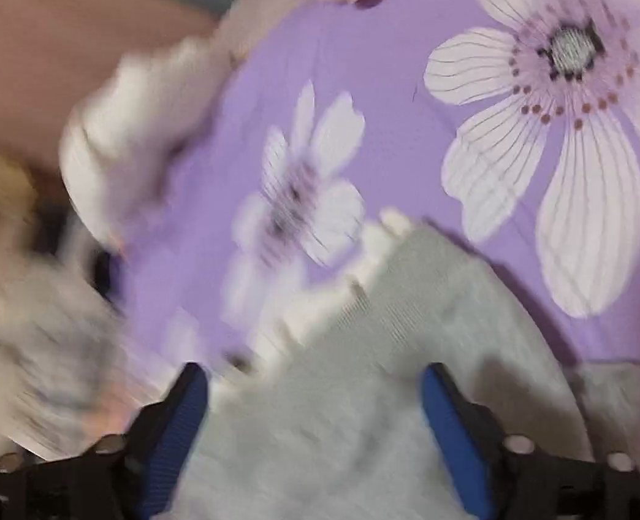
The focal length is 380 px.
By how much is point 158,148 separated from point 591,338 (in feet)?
1.958

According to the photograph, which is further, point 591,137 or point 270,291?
point 270,291

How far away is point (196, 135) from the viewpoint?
0.524 meters

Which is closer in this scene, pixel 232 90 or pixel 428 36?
pixel 428 36

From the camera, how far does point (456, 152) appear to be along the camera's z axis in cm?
21.8

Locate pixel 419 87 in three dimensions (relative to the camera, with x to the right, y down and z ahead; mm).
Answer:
(76, -133, 261)

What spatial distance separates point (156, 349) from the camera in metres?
0.599

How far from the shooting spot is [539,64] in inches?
7.05

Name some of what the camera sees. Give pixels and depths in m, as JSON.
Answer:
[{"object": "cream-white garment", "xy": [140, 141], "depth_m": 0.491}, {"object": "blurred checked fabric", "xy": [35, 349], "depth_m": 0.924}]

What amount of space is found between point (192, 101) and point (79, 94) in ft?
3.670

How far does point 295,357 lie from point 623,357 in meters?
0.181

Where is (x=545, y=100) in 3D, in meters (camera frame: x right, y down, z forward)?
(0.127, -0.091, 0.171)

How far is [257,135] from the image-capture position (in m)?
0.463

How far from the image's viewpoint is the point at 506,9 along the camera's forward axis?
205 millimetres

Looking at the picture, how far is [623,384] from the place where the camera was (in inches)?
3.99

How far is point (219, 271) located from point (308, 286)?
20.6 cm

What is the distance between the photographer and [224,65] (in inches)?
19.15

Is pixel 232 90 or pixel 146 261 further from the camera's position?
pixel 146 261
